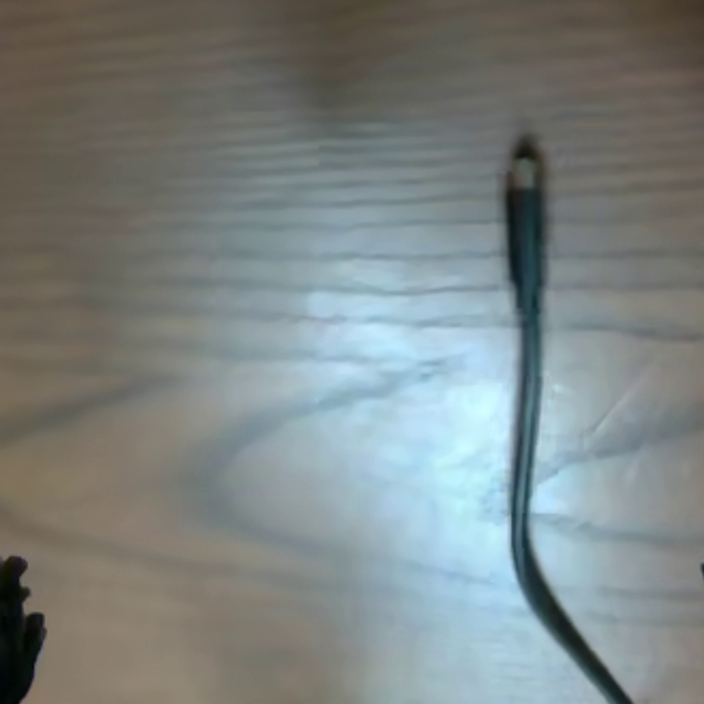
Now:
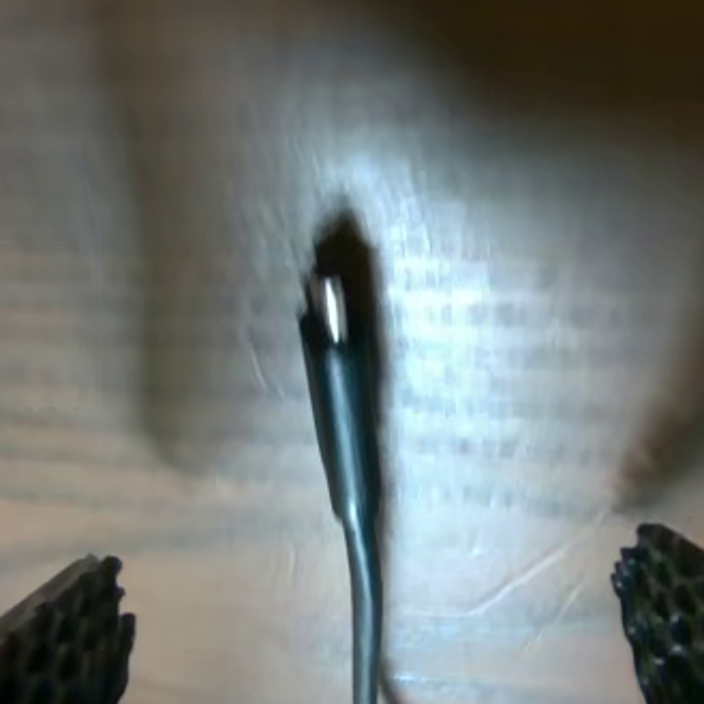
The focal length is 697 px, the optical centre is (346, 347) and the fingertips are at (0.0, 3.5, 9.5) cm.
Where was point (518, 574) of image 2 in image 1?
[610, 408]
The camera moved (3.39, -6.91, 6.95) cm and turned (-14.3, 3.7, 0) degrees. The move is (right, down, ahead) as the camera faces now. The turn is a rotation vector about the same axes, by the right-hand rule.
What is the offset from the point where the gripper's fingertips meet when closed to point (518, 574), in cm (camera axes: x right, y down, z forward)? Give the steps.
In image 1: (610, 408)
Lens distortion: small
Without the rotation = (610, 408) rotated by (14.3, -3.7, 0) degrees = (562, 233)
Shift in y = 233 − 574 = -341 px
Pixels from centre = 233 − 347 = -114 px
Depth = (focal length × move down − pixels from centre × move ahead) ÷ shift = (697 × (-6.91) − (-114) × 6.95) ÷ (-341) = (-4816.27 − (-792.3)) ÷ (-341) = -4023.97 ÷ (-341) = 11.8 cm
Right of the camera = (x − centre x) × depth ÷ focal length = (518 − 346) × 11.8 ÷ 697 = 2.9 cm
Down from the camera = (y − centre y) × depth ÷ focal length = (574 − 347) × 11.8 ÷ 697 = 3.8 cm
From the fingertips = (right, down, depth) − fingertips = (2.9, 3.8, 11.8) − (0.0, 3.5, 9.5) = (2.9, 0.3, 2.3) cm
Between the fingers? no
